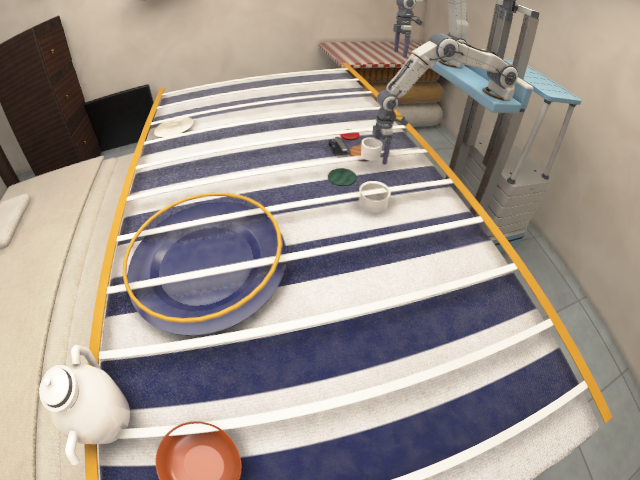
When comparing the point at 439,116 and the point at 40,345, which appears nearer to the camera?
the point at 40,345

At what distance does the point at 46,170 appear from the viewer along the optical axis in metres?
2.38

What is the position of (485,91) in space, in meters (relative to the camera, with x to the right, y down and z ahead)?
(0.696, -0.624, 1.183)

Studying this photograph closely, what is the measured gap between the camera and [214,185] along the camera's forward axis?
1.21 meters

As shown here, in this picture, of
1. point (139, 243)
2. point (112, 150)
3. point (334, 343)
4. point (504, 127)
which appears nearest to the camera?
point (334, 343)

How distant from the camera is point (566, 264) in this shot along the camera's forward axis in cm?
193.3

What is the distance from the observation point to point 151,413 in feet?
2.12

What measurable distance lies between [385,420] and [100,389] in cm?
62.4

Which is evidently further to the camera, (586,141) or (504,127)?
(586,141)

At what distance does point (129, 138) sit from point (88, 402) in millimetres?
3184

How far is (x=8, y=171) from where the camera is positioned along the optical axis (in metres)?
2.01

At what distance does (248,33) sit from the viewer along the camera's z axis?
2.67m

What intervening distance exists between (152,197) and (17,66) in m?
2.24

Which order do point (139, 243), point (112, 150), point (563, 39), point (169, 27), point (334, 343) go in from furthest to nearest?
point (112, 150), point (169, 27), point (563, 39), point (139, 243), point (334, 343)

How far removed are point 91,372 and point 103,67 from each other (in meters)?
3.15

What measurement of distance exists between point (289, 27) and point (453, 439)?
3314mm

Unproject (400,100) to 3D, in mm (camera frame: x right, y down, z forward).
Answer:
(747, -1294, 2840)

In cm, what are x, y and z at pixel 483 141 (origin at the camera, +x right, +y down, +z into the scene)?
(101.5, -61.2, 183.3)

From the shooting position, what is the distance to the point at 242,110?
1652mm

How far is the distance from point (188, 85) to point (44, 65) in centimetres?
145.6

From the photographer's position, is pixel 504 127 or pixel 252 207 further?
pixel 504 127

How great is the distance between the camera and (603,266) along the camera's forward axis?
5.237ft

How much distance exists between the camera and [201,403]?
2.224 feet
